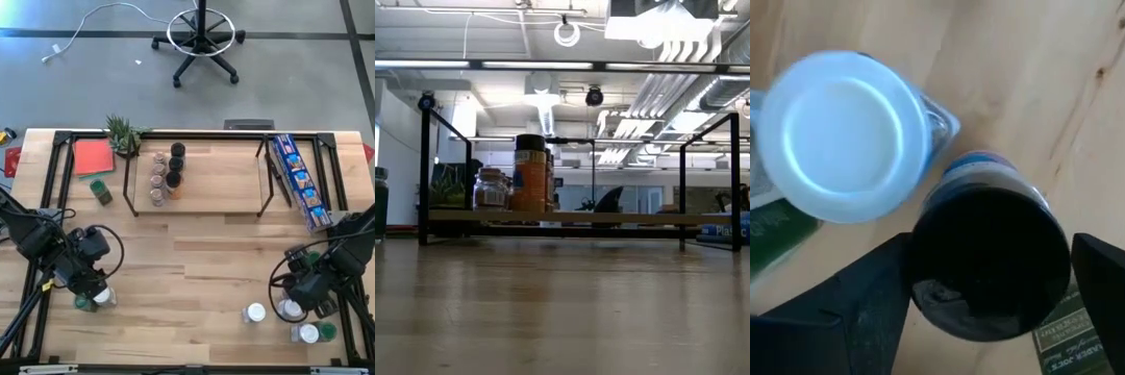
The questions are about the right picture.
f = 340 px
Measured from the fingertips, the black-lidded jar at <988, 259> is 1.8 cm away.
